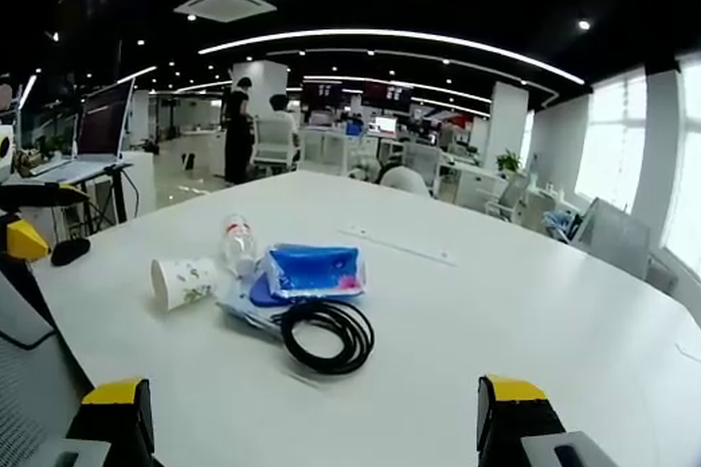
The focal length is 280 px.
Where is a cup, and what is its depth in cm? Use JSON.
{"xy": [183, 282], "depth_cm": 33.7}
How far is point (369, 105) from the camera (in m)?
2.957
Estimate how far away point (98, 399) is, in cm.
7.0
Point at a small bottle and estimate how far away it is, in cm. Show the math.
Pixel: (237, 244)
Edge pixels: (221, 248), (255, 244)
Apparent size = √((255 - 221)² + (248 - 244)²) = 34 px
Real size ≈ 5.9 cm
Depth = focal length × real size / apparent size = 280 × 5.9 / 34 = 48.6 cm
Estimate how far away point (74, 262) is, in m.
0.418
